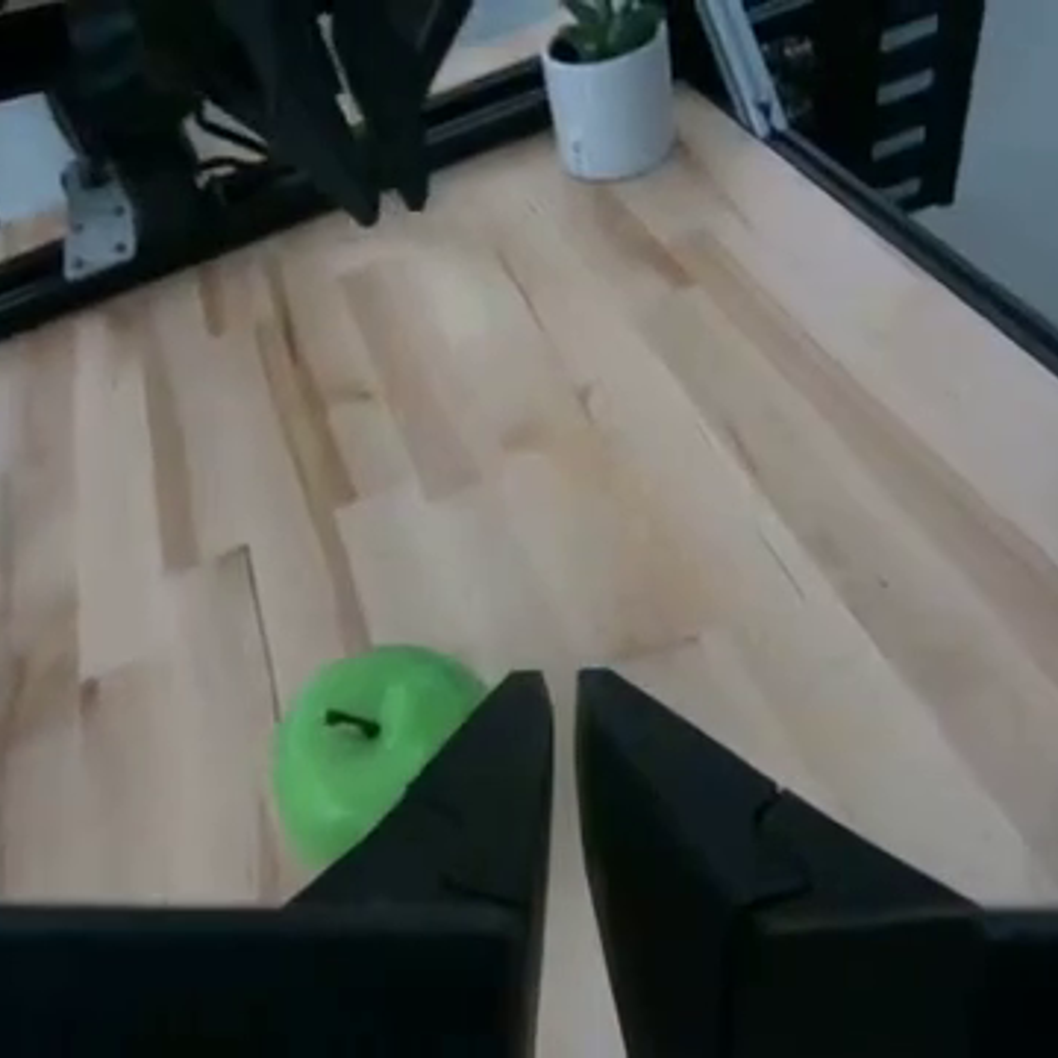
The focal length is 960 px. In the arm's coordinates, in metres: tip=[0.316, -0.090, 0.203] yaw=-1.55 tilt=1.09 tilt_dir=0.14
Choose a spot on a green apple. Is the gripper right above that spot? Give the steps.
Green apple: at (386, 703)
Going straight down, the gripper lands: below the picture
Offset right in the picture ≈ -0.075 m
Offset up in the picture ≈ 0.103 m
Picture right, in the arm's axes = (cos(yaw), sin(yaw)) = (cos(-1.55), sin(-1.55)) = (0.021, -1.000)
Picture up, in the arm's axes = (-sin(yaw), cos(yaw)) = (1.000, 0.021)
Move = offset right × picture right + offset up × picture up = -0.075 × (0.021, -1.000) + 0.103 × (1.000, 0.021) = (0.101, 0.077) m
Goal = tip + move = (0.316, -0.090) + (0.101, 0.077) = (0.417, -0.013) m
Length of the move = √(0.101² + 0.077²) = 0.127 m
Lined up (within 0.02 m)? 0.127 ≥ 0.02, so no
